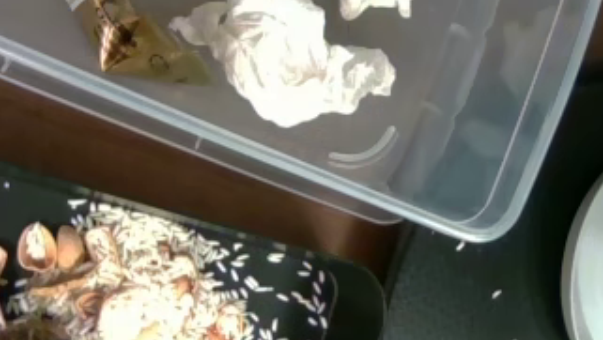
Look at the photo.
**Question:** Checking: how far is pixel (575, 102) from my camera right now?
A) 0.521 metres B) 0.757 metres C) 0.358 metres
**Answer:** C

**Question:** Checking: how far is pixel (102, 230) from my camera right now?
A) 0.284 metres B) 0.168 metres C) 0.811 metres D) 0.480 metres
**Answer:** A

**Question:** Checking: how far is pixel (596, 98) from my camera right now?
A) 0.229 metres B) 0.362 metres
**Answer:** B

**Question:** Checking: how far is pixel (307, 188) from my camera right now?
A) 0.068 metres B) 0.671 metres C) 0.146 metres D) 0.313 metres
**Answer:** D

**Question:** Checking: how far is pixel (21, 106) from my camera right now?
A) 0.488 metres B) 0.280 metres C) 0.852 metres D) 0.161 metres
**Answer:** B

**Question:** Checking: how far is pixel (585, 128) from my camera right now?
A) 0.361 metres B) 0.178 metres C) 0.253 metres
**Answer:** A

